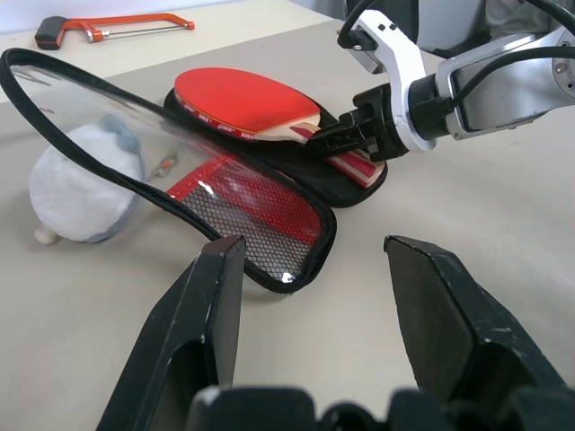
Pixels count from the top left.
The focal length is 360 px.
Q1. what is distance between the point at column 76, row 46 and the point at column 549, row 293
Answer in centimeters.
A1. roughly 62.9 cm

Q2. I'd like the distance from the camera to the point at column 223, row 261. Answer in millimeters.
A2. roughly 76 mm

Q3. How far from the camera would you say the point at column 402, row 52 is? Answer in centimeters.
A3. roughly 25.3 cm

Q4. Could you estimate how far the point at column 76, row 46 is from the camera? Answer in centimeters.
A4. roughly 49.9 cm

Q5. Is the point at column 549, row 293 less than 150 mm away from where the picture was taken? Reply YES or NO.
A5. NO

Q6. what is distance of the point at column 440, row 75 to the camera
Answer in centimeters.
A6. roughly 24.0 cm

